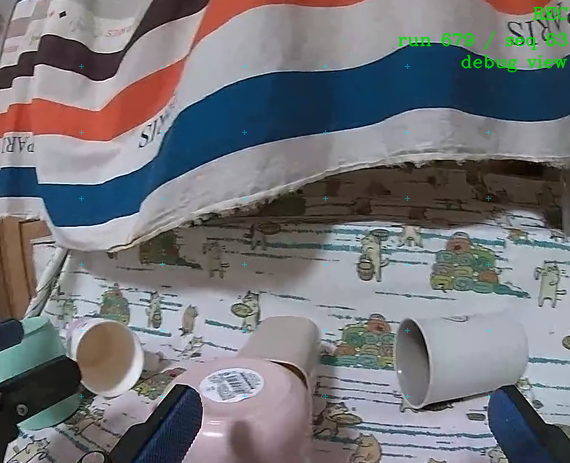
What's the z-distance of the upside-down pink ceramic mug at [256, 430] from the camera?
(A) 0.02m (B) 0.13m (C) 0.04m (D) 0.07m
B
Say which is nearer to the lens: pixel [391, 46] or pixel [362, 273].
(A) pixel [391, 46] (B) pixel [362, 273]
A
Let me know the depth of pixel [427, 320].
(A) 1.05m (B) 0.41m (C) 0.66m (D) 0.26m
D
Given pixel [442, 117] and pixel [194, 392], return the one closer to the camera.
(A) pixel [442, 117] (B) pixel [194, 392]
B
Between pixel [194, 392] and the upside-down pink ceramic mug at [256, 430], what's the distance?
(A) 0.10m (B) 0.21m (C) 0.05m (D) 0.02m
C
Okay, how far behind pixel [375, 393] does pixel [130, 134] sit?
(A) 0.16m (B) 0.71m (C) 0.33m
A
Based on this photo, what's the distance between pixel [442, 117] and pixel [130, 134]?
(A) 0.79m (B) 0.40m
B
